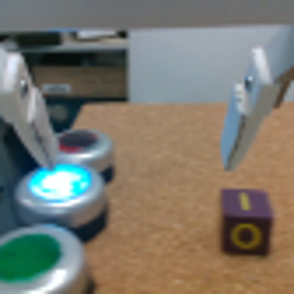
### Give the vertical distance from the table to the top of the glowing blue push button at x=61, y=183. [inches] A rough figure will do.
2 inches

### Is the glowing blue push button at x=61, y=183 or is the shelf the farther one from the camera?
the shelf

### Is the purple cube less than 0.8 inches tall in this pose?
no

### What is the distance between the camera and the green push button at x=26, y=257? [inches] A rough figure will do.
9 inches

